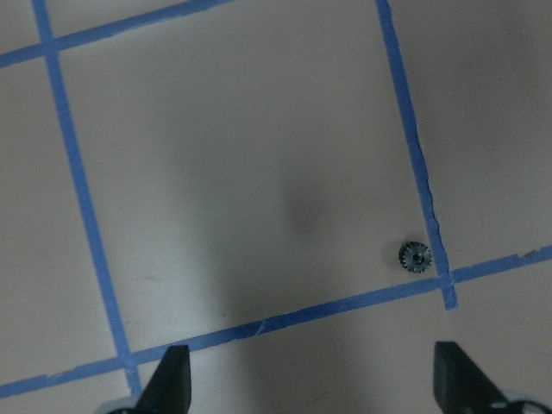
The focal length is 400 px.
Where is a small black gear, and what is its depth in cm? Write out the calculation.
Position in the image: (415, 254)
Edge pixels: (398, 257), (431, 257)
Size in pixels = 431 - 398 = 33 px
Actual size ≈ 2.3 cm
Distance = focal length · actual size / size in pixels = 400 · 2.3 / 33 = 27.9 cm
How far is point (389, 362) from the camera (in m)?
0.295
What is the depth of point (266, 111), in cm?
29.3
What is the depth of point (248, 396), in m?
0.300
